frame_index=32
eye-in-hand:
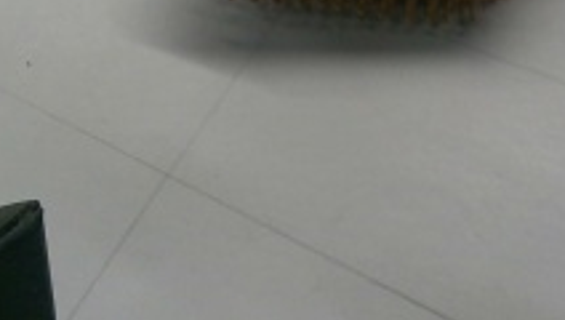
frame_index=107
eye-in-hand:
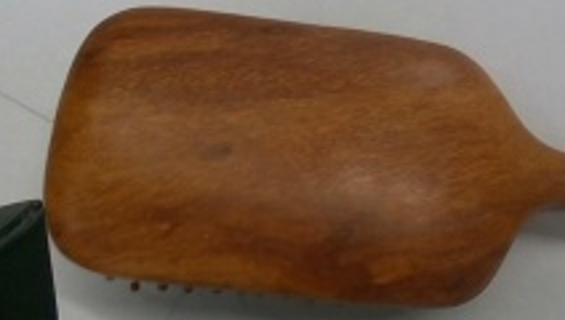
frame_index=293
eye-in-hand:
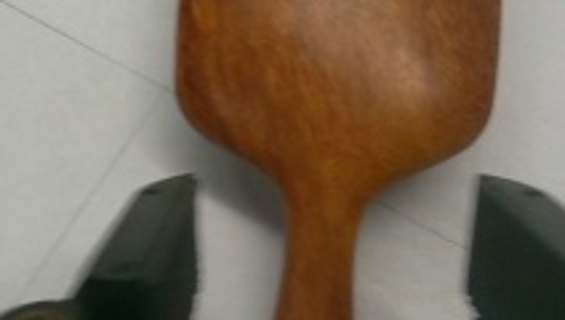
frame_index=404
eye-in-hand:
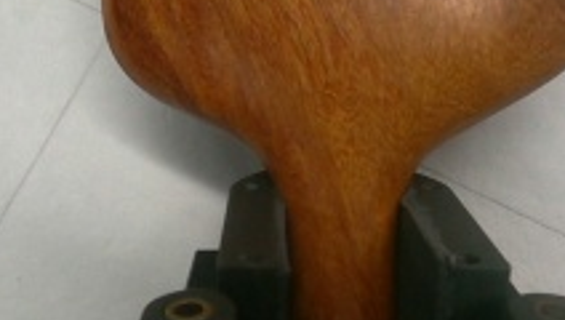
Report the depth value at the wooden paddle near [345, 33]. 78 millimeters
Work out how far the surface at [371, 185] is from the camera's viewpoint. 82 millimeters
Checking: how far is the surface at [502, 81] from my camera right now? 81 millimeters
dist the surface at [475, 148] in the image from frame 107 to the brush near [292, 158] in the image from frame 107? 51 millimeters
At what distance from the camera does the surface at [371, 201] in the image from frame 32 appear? 187 millimeters
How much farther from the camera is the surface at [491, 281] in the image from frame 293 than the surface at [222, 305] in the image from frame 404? 20 millimeters
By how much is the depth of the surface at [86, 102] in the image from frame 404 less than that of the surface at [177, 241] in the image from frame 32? 55 millimeters
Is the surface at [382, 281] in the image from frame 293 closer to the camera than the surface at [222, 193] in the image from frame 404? no
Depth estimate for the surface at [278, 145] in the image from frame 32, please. 199 millimeters
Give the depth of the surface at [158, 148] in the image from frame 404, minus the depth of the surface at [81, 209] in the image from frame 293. -43 millimeters
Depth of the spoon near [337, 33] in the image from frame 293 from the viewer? 142 millimeters
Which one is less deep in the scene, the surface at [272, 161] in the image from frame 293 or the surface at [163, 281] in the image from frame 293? the surface at [163, 281] in the image from frame 293
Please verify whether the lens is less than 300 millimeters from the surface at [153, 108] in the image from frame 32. yes
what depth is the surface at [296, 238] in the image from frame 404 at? 85 millimeters
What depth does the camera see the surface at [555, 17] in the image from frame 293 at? 191 millimeters
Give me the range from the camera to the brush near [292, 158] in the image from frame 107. 154 millimeters
